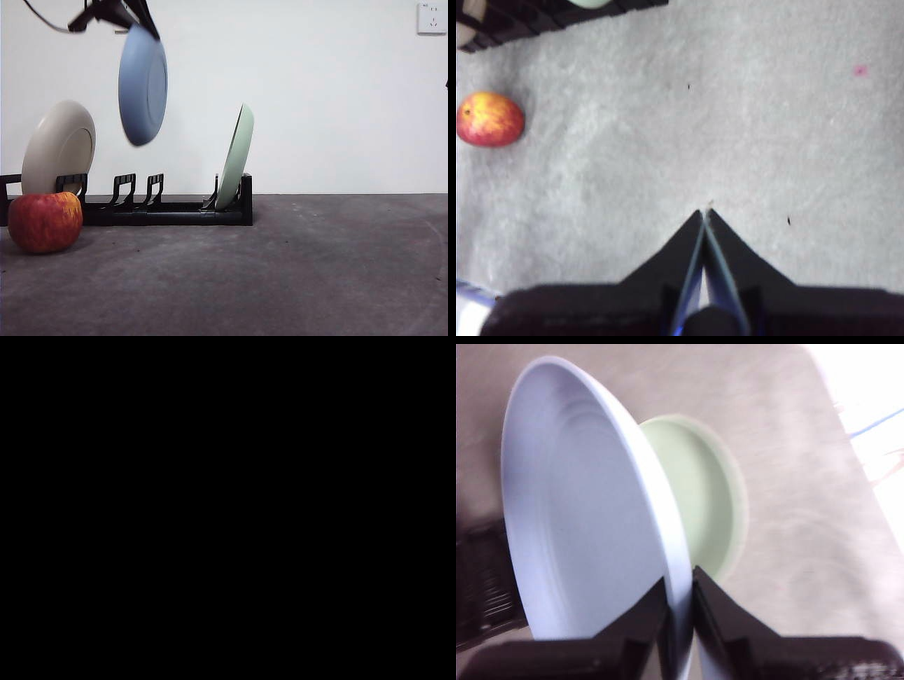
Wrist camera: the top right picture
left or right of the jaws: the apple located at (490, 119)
Left
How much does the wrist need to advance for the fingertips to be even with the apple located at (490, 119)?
11.5 inches
